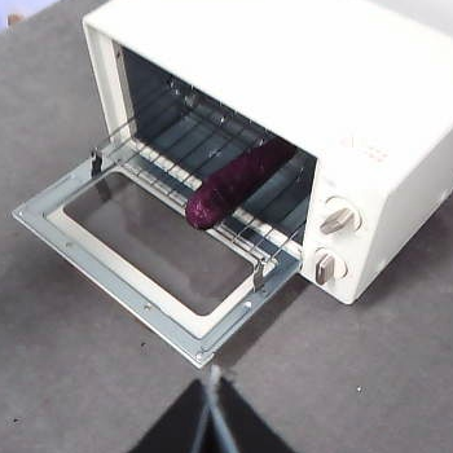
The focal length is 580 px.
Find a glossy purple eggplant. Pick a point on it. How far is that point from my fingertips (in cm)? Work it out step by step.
Where the fingertips would meet: at (211, 392), depth ≈ 13.4 cm
Glossy purple eggplant: at (234, 183), depth ≈ 58.0 cm
Forward = object depth − fingertip depth = 58.0 − 13.4 = 44.6 cm
Right of the fingertips ≈ 2.3 cm
Down from the fingertips ≈ -12.3 cm
Straight-line distance = √(forward² + right² + down²) = √(44.6² + 2.3² + (-12.3)²) = 46.3 cm
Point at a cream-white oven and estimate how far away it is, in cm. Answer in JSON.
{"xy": [357, 62], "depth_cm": 53.4}
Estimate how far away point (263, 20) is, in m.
0.571
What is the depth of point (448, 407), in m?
0.570
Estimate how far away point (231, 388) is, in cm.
12.4
